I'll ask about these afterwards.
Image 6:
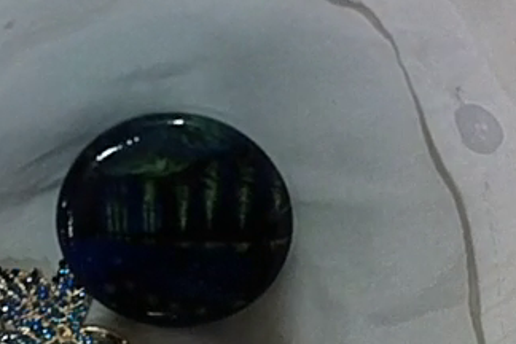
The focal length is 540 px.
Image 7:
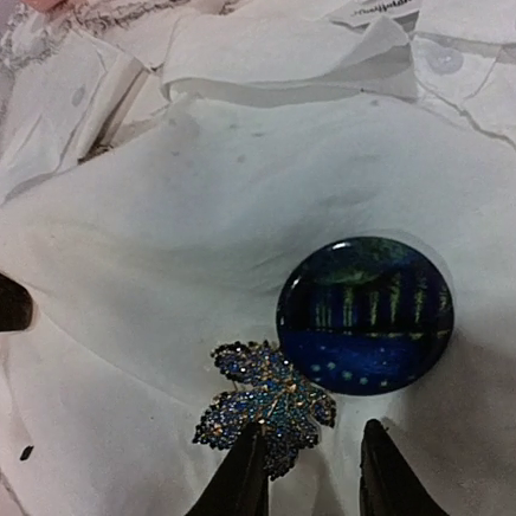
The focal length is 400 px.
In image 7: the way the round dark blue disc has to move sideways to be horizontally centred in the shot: left.
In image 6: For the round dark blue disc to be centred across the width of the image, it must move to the right.
